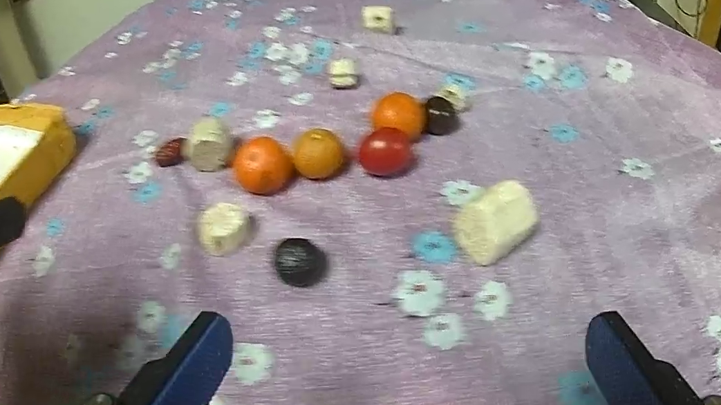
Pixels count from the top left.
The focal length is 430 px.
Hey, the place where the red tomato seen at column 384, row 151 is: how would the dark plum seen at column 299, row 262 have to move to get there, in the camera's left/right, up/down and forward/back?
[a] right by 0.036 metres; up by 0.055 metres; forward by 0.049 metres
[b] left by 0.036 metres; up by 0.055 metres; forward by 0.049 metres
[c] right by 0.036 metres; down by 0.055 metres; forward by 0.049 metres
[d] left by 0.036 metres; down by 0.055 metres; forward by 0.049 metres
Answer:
a
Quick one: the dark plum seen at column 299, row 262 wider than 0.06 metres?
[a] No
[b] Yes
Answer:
a
